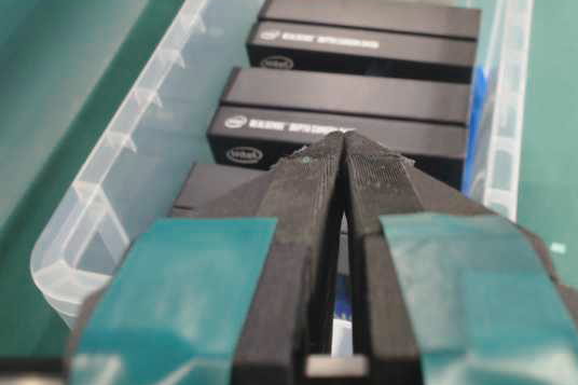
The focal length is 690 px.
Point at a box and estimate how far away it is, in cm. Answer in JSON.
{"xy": [339, 94], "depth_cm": 38.2}
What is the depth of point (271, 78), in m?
0.393
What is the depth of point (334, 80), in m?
0.389
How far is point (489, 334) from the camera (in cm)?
6.5
